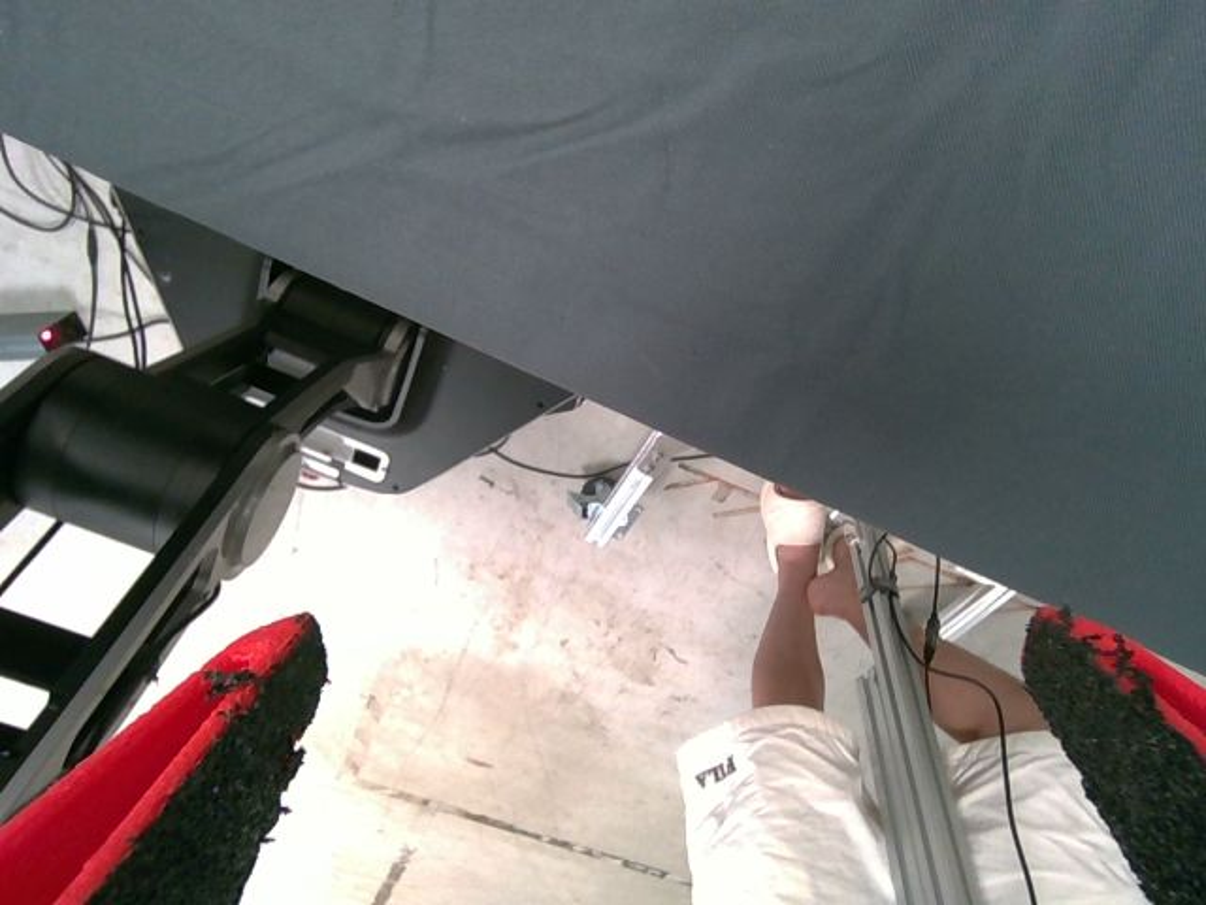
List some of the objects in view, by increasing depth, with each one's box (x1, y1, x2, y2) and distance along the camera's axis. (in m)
1. white shorts: [678, 705, 1148, 905]; 0.810 m
2. metal bracket: [586, 430, 669, 547]; 1.274 m

